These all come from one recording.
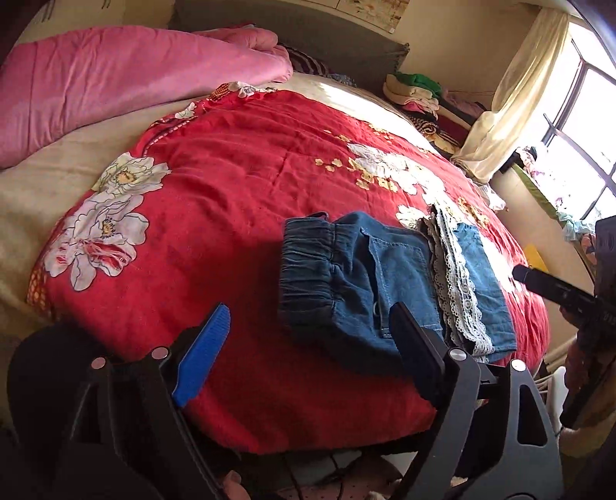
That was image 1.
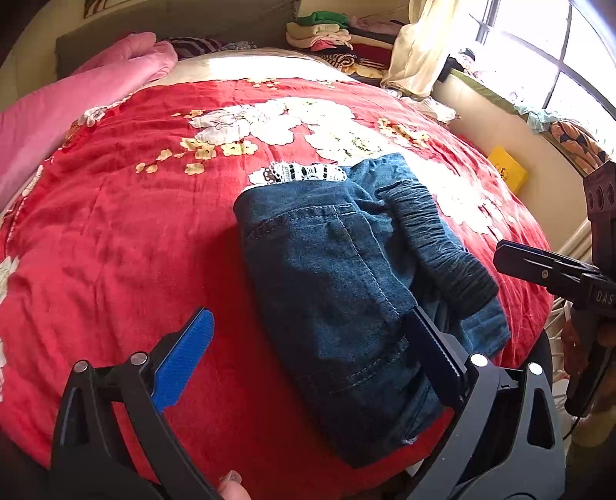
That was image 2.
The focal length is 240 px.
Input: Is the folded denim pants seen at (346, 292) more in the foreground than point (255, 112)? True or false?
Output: true
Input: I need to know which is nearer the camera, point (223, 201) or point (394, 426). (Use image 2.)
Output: point (394, 426)
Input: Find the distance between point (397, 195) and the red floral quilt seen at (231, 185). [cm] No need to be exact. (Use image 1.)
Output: 27 cm
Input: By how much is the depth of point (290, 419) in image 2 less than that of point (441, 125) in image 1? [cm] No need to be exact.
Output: 141 cm
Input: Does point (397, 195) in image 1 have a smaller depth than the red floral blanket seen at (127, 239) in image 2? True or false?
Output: false
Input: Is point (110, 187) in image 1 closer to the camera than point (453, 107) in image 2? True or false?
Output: true
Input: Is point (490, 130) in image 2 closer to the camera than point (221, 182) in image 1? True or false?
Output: false
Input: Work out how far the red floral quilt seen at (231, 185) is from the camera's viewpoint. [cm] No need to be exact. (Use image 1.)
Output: 26 cm
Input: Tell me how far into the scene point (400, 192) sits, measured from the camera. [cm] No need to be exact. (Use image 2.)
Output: 17 cm
